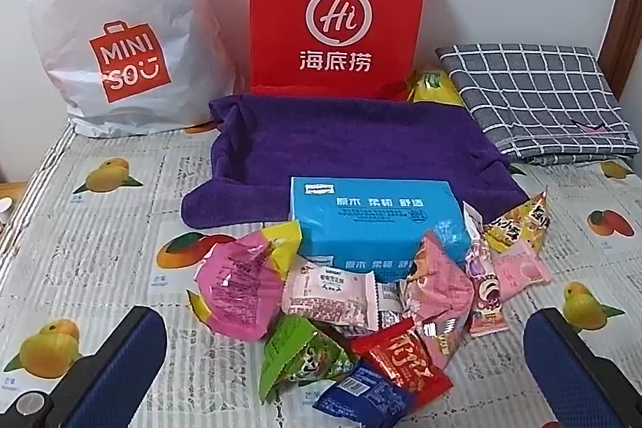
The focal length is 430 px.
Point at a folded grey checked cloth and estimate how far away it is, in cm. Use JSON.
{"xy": [539, 98], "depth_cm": 64.9}
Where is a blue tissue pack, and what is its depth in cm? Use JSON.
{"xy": [378, 221], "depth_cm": 36.1}
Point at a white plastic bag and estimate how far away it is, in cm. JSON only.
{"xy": [123, 32], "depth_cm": 44.0}
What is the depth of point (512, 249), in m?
0.403
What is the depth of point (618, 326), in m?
0.351
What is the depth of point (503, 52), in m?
0.669
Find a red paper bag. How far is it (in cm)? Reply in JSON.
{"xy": [340, 11], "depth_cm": 51.7}
